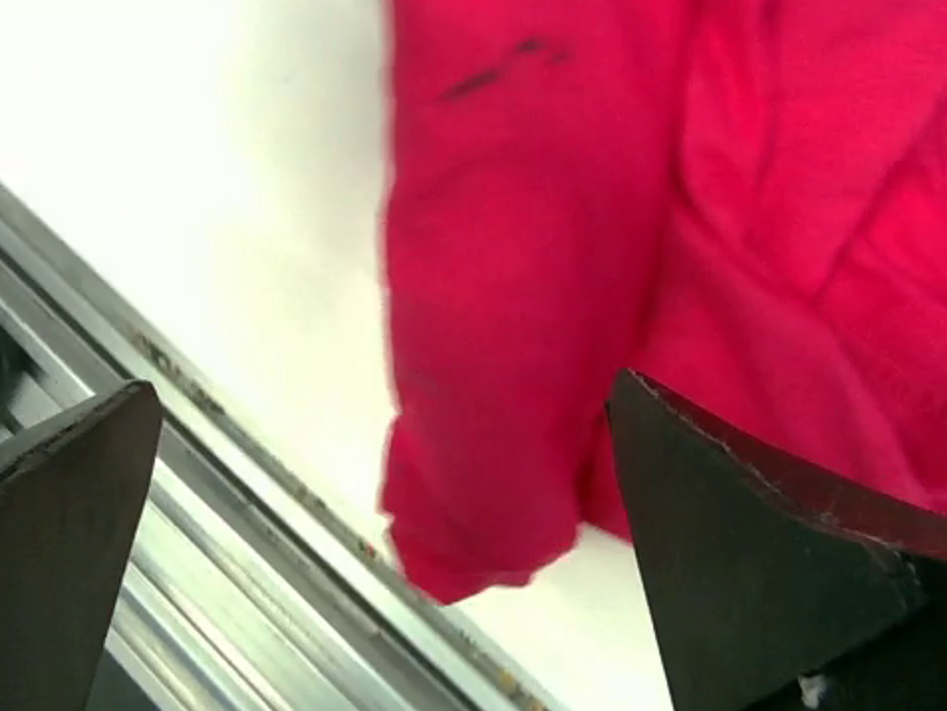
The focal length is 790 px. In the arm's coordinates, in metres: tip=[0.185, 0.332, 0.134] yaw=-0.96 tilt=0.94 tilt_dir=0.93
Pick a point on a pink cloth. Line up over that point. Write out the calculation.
Pink cloth: at (715, 134)
Spot straight below the gripper: (458, 373)
Offset right in the image ≈ 0.057 m
Offset up in the image ≈ 0.060 m
Image right, in the arm's axes = (cos(yaw), sin(yaw)) = (cos(-0.96), sin(-0.96)) = (0.574, -0.819)
Image up, in the arm's axes = (-sin(yaw), cos(yaw)) = (0.819, 0.574)
Move = offset right · image right + offset up · image up = 0.057 · (0.574, -0.819) + 0.060 · (0.819, 0.574) = (0.082, -0.012) m
Goal = tip + move = (0.185, 0.332) + (0.082, -0.012) = (0.267, 0.320) m
Length of the move = √(0.082² + (-0.012)²) = 0.083 m
Already lined up (within 0.02 m)? 0.083 ≥ 0.02, so no
